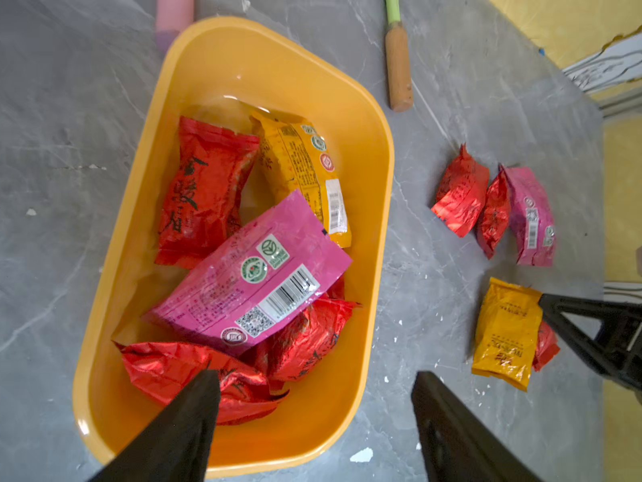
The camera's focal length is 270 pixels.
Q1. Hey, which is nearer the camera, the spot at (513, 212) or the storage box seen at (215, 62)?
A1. the storage box seen at (215, 62)

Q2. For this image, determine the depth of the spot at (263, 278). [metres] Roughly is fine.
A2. about 0.15 meters

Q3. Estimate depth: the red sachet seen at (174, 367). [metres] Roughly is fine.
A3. about 0.15 meters

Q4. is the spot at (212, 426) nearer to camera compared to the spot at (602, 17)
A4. yes

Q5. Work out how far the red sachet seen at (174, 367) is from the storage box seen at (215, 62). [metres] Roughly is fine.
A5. about 0.18 meters

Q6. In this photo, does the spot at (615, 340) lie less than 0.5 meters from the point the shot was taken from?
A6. yes

